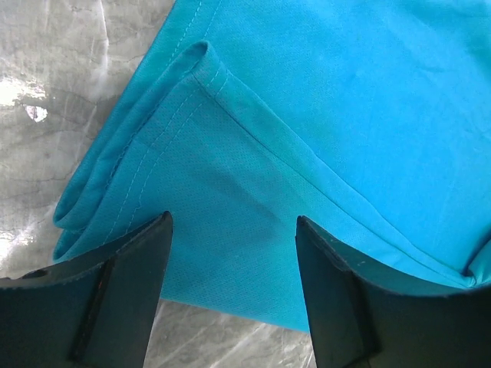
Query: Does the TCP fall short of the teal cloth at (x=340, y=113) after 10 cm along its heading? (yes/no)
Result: No.
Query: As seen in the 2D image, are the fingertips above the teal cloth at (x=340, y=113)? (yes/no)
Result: No.
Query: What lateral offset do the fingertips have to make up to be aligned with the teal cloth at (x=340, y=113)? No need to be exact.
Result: Right: 7 cm.
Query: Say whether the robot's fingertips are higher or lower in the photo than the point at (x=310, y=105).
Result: Lower.
